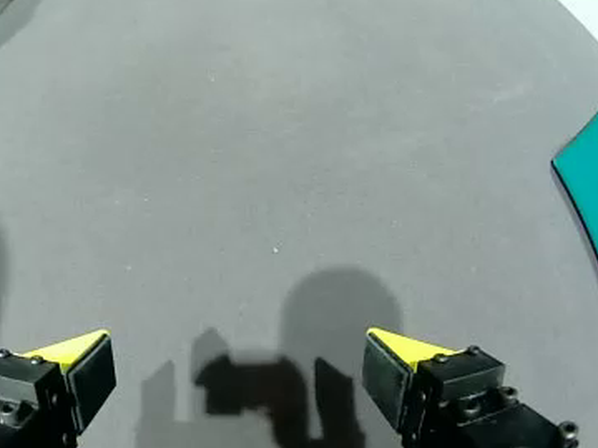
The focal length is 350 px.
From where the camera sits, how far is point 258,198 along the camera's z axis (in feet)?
0.777

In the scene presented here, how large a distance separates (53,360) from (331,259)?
0.174 meters

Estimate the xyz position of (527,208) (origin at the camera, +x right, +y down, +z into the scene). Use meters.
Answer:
(0.187, -0.010, 0.243)

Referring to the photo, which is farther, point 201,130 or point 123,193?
point 201,130

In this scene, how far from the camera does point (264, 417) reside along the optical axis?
186mm

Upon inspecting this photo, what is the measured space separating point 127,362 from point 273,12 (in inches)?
13.37

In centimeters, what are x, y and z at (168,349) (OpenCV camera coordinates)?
(-7.8, 7.9, 19.8)

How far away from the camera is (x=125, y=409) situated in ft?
0.594

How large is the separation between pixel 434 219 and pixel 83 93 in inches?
12.65

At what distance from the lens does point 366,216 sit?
9.26 inches

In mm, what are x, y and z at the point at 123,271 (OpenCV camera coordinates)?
(-116, 33, 214)

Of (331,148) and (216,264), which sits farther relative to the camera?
(331,148)

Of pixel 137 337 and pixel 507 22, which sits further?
pixel 507 22

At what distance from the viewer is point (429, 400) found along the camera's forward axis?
7.5cm

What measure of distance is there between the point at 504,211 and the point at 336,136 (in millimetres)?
145

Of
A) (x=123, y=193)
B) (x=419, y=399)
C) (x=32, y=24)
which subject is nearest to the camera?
(x=419, y=399)

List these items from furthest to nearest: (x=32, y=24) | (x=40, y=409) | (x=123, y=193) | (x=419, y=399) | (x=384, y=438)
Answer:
1. (x=32, y=24)
2. (x=123, y=193)
3. (x=384, y=438)
4. (x=419, y=399)
5. (x=40, y=409)

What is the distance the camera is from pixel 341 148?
0.254 meters

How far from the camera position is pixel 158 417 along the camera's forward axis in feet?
0.595

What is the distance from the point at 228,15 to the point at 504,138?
11.42 inches

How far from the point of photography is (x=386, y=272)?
0.727ft

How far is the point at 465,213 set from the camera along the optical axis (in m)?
0.239

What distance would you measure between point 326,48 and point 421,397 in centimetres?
29.4
